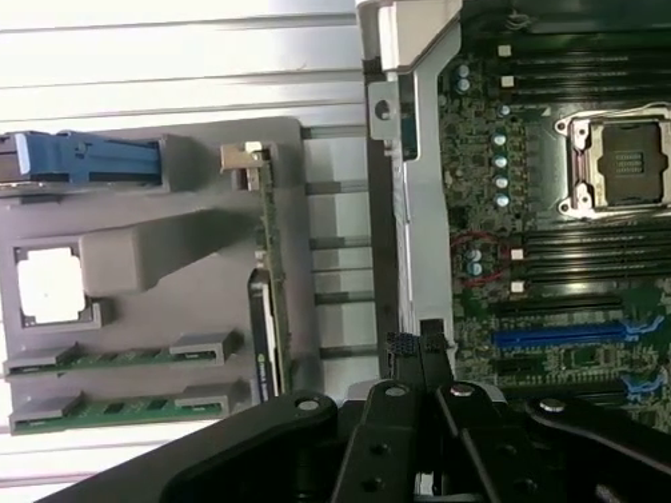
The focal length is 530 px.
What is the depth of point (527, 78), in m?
0.356
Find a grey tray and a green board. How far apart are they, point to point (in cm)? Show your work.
Grey tray: at (144, 250), depth: about 23.5 cm
Green board: at (503, 184), depth: about 35.3 cm
Gap in the image plane: about 18.8 cm
Depth gap = 35.3 - 23.5 = 11.8 cm
Distance = sqrt(gap in the image plane^2 + depth gap^2) = sqrt(18.8^2 + 11.8^2) = 22.2 cm
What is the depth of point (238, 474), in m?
0.085
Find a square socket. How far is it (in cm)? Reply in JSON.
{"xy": [632, 163], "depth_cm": 36.2}
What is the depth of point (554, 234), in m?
0.362
